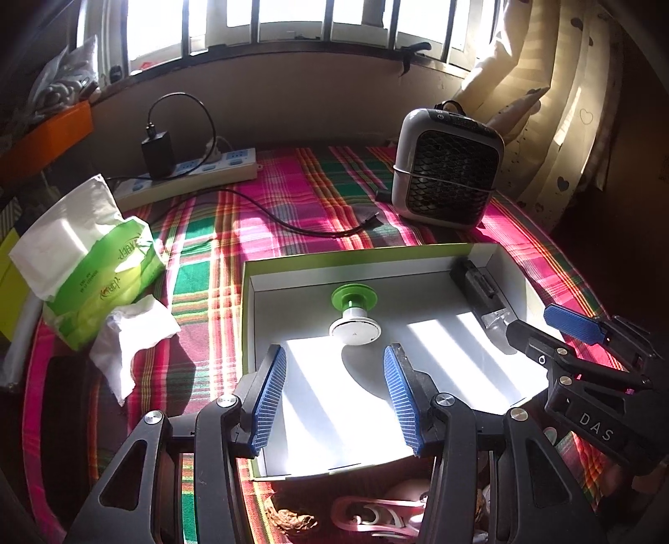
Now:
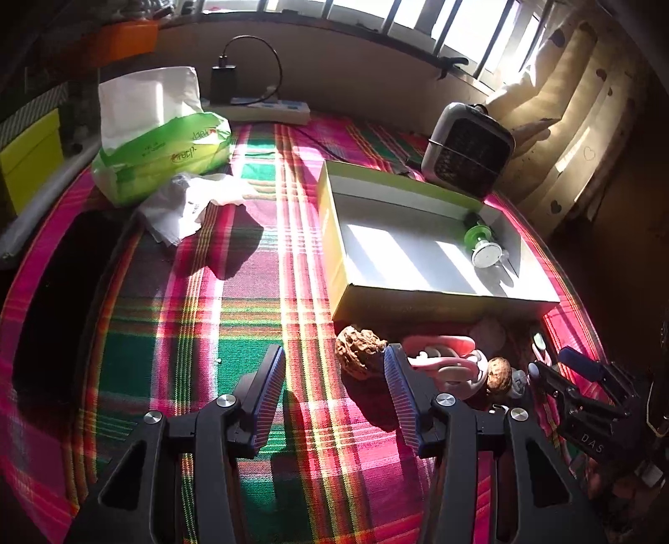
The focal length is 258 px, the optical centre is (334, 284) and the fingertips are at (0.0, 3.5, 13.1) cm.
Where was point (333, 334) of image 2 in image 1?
[272, 504]
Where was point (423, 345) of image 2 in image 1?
[358, 504]
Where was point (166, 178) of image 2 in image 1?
[103, 318]
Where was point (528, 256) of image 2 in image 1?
[536, 305]
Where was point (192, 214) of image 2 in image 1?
[127, 368]
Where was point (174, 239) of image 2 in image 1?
[119, 399]
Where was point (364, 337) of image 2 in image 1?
[297, 523]
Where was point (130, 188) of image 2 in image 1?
[77, 336]
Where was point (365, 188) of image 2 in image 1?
[301, 277]
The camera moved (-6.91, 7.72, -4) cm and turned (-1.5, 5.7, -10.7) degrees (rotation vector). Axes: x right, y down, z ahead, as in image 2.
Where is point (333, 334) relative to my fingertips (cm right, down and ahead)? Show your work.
Same point in image 1: (272, 504)
Lens distortion: too large to triangulate
Depth ≈ 15.0 cm
Right of the camera = (x - centre x) * depth / focal length = (333 - 334) * 15.0 / 258 = -0.1 cm
Down from the camera = (y - centre y) * depth / focal length = (334 - 284) * 15.0 / 258 = 2.9 cm
Offset = (right, down, depth) - fingertips = (-0.1, 2.9, 15.0) - (0.0, 3.5, 13.1) = (-0.1, -0.6, 1.9) cm
If I closed now, would that point be between the fingertips? no
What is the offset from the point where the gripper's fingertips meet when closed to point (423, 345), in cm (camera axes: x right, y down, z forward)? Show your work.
Same point in image 1: (358, 504)
Lens distortion: too large to triangulate
Depth ≈ 13.8 cm
Right of the camera ≈ 5.1 cm
Down from the camera ≈ 3.4 cm
Offset = (right, down, depth) - fingertips = (5.1, 3.4, 13.8) - (0.0, 3.5, 13.1) = (5.1, -0.1, 0.7) cm
If I closed now, would that point be between the fingertips? no
